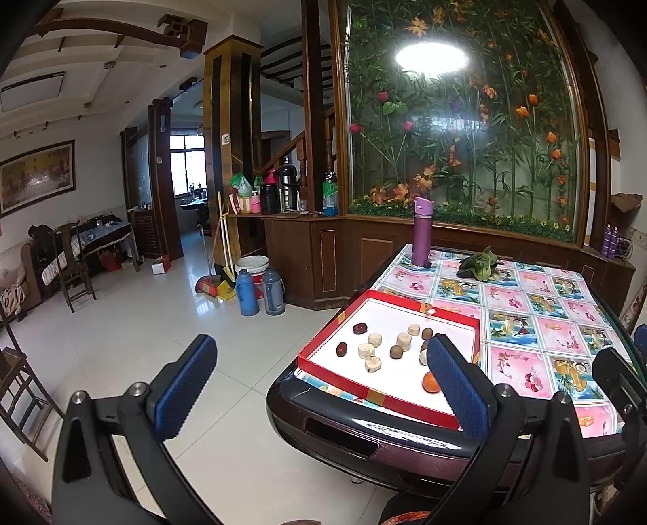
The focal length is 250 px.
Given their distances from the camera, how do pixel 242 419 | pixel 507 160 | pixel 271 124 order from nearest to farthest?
pixel 242 419, pixel 507 160, pixel 271 124

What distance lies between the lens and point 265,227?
73.57 inches

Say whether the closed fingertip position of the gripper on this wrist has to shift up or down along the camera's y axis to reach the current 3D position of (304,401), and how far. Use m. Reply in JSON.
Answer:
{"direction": "down", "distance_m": 0.151}

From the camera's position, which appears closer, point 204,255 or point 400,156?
point 400,156

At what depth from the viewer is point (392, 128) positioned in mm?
1407

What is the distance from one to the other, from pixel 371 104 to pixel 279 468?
209.0 centimetres

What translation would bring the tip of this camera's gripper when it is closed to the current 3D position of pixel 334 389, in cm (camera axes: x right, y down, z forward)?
(2.0, 14.2, 19.5)

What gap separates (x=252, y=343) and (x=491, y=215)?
1.78 metres

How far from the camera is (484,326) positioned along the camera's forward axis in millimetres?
438

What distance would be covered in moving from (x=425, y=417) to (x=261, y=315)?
5.664ft

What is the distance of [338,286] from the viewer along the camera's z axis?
6.242 feet

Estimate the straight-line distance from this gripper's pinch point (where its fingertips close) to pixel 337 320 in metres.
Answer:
0.32

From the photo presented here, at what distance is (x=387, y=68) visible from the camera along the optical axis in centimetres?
123.9

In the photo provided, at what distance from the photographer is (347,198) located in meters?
1.70

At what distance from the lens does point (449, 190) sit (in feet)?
4.57

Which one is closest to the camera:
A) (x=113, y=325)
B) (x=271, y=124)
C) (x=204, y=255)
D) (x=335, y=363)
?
(x=335, y=363)

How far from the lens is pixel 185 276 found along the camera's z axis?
261.3 cm

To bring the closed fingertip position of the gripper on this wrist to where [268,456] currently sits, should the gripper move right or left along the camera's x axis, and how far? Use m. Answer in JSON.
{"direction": "left", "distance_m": 0.216}

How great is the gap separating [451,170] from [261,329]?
1.68 metres

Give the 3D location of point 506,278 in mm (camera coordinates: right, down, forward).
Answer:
(592, 40, 632)

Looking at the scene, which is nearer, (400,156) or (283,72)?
(400,156)

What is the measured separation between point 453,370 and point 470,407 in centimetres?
1.8

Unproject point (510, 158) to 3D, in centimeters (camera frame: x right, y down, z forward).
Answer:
(120.5, -68.7, 112.0)

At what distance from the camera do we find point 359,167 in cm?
162.1

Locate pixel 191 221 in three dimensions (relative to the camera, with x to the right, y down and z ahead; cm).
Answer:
(-258.6, -89.9, 445.9)

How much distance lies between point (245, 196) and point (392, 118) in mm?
1286

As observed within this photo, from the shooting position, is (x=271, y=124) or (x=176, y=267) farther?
(x=271, y=124)
